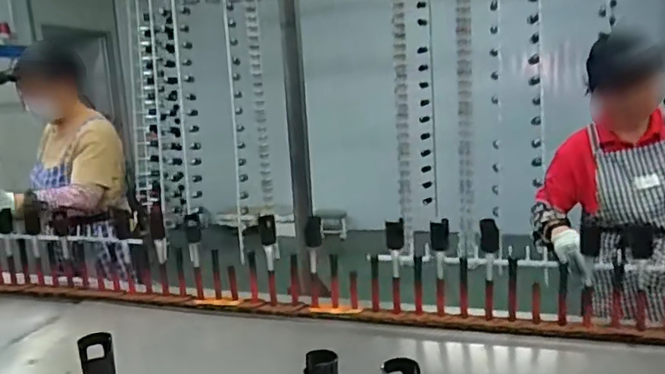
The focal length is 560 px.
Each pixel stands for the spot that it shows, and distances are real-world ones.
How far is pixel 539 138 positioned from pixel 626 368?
1.517 metres

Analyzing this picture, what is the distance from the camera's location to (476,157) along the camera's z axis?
2.737m

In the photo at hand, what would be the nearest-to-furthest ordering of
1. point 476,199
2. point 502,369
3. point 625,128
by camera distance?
point 502,369 → point 625,128 → point 476,199

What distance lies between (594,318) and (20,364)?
131.9cm

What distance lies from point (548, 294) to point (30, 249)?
142.1 cm

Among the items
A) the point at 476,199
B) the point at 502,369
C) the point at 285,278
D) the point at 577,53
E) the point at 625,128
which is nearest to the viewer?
the point at 502,369

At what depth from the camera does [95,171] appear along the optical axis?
206.3 cm

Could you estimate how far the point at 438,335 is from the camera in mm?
1302

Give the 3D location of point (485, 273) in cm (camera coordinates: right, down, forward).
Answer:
(34.1, 19.3, 124.3)

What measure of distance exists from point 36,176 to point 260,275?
3.985ft

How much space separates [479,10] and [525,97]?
17.85 inches

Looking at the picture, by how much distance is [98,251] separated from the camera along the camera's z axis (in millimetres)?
1586

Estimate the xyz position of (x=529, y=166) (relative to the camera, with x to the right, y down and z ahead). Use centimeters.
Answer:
(91.0, -9.6, 258.5)

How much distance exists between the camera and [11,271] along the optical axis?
5.451 feet

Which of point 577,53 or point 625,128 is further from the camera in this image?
point 577,53

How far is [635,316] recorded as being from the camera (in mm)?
1197

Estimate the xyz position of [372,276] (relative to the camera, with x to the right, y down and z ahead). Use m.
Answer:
(0.095, 0.214, 1.332)

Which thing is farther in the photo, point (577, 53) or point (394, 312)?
point (577, 53)

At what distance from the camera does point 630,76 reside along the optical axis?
63.36 inches

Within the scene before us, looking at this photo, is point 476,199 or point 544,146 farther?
point 476,199

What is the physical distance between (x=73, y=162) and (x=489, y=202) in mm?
1848

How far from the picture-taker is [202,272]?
147.7 cm

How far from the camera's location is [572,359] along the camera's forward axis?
1210 mm
